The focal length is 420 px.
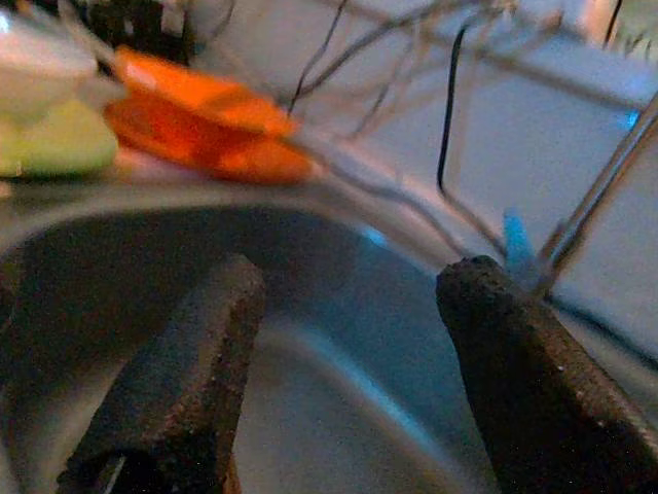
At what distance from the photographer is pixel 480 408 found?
0.262ft

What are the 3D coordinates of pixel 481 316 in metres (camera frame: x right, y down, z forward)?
(0.030, 0.015, 0.082)

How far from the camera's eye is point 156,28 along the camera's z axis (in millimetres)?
670

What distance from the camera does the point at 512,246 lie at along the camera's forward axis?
373mm

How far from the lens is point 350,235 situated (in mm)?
442

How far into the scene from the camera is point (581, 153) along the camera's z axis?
15.07 inches

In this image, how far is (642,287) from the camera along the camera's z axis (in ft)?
1.251

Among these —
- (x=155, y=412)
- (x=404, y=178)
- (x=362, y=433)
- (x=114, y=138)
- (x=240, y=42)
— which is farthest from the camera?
(x=240, y=42)

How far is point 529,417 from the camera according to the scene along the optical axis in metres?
0.066

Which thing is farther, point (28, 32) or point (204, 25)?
point (204, 25)

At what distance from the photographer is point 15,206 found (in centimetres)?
24.5

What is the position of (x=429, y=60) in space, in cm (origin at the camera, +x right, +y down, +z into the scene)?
(11.1, -20.2, 45.7)

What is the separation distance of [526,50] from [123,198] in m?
0.380

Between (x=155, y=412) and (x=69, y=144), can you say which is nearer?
(x=155, y=412)

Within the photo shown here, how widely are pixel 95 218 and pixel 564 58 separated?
0.413 meters

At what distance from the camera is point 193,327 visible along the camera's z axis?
0.067 m

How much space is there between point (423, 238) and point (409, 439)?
0.212 meters

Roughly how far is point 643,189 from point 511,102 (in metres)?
0.143

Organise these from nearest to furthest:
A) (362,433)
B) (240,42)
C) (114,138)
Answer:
(114,138), (362,433), (240,42)

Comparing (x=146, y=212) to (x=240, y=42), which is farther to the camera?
(x=240, y=42)

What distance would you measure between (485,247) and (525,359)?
1.319 ft

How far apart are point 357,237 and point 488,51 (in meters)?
0.229

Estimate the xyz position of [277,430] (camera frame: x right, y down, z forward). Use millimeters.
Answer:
(-49, 179, 392)
